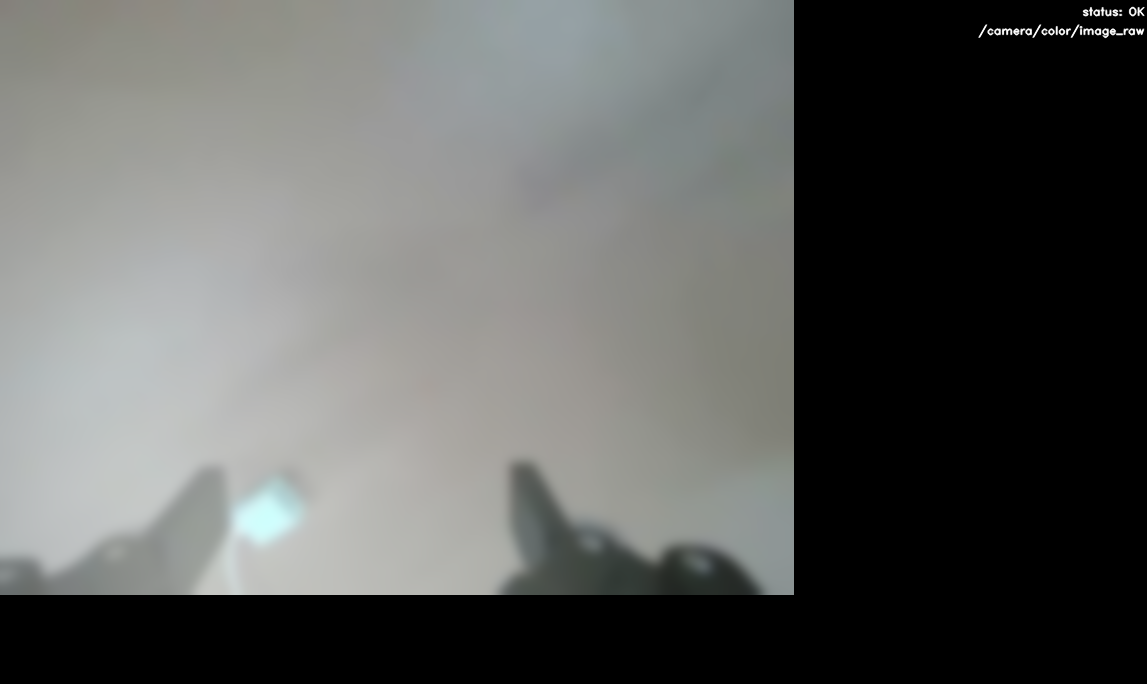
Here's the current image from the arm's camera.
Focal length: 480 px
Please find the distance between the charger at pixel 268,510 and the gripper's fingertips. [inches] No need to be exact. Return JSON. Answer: {"result_in": 11}
